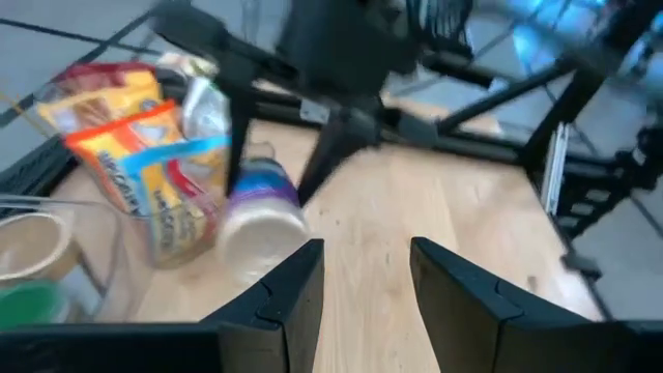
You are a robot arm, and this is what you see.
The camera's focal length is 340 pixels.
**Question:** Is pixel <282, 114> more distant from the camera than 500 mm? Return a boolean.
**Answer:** true

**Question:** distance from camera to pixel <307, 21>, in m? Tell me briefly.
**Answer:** From the viewpoint of this photo, pixel <307, 21> is 0.175 m away.

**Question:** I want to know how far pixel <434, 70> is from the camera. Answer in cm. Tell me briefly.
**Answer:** Pixel <434, 70> appears at a camera distance of 81.5 cm.

